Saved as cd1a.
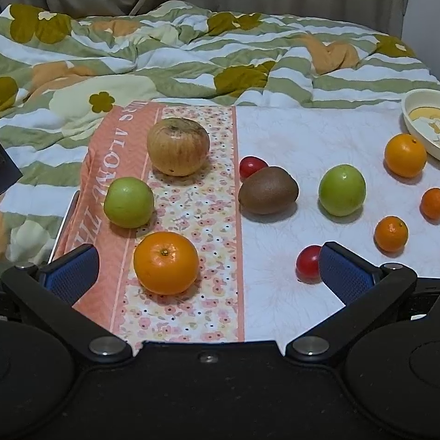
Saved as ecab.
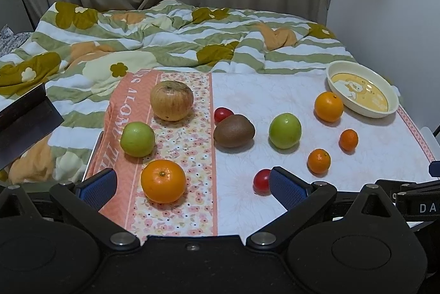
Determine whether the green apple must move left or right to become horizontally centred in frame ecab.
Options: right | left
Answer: right
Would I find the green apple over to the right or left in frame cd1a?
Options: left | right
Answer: left
